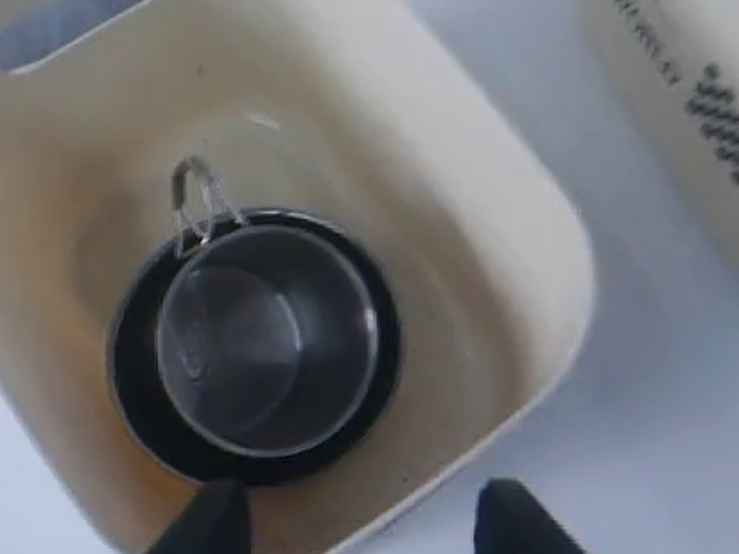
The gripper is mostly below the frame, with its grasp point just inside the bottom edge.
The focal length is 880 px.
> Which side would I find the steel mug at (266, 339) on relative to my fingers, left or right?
Left
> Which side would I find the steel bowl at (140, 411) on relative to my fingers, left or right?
Left
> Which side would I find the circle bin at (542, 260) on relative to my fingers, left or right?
Right
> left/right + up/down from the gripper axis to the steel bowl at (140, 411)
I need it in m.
Left: 0.091 metres, down: 0.102 metres
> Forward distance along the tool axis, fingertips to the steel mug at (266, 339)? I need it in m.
0.291 metres
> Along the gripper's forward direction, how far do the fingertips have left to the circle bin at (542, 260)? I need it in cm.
20.3 centimetres
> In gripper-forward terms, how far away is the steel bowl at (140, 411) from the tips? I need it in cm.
23.7 centimetres
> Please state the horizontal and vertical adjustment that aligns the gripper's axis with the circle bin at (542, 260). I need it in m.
Right: 0.067 metres, down: 0.024 metres
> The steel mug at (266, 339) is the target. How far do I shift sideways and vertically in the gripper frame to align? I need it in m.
Left: 0.042 metres, down: 0.091 metres
